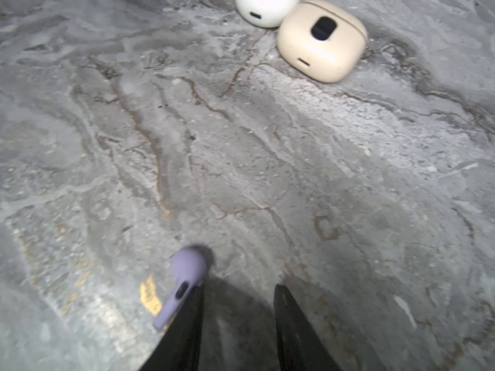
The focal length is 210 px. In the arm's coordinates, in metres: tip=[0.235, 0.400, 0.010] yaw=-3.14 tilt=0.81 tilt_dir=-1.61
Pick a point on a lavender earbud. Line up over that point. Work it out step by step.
Lavender earbud: pixel (187, 276)
Where the gripper would land: (237, 295)
Error right in the image: about -0.022 m
Error up in the image: about 0.009 m
Image right, in the arm's axes = (cos(yaw), sin(yaw)) = (cos(-3.14), sin(-3.14)) = (-1.000, -0.002)
Image up, in the arm's axes = (-sin(yaw), cos(yaw)) = (0.002, -1.000)
Move = error right * image right + error up * image up = -0.022 * (-1.000, -0.002) + 0.009 * (0.002, -1.000) = (0.022, -0.009) m
Target = tip + move = (0.235, 0.400) + (0.022, -0.009) = (0.257, 0.391) m
Length of the move = sqrt(0.022^2 + (-0.009)^2) = 0.024 m
Lined up before moving (within 0.02 m)? 0.024 >= 0.02, so no
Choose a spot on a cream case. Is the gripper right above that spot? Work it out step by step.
Cream case: pixel (321, 42)
Where the gripper would land: (237, 295)
Error right in the image: about 0.049 m
Error up in the image: about 0.128 m
Image right, in the arm's axes = (cos(yaw), sin(yaw)) = (cos(-3.14), sin(-3.14)) = (-1.000, -0.002)
Image up, in the arm's axes = (-sin(yaw), cos(yaw)) = (0.002, -1.000)
Move = error right * image right + error up * image up = 0.049 * (-1.000, -0.002) + 0.128 * (0.002, -1.000) = (-0.049, -0.128) m
Target = tip + move = (0.235, 0.400) + (-0.049, -0.128) = (0.186, 0.272) m
Length of the move = sqrt((-0.049)^2 + (-0.128)^2) = 0.137 m
Lined up (within 0.02 m)? 0.137 >= 0.02, so no
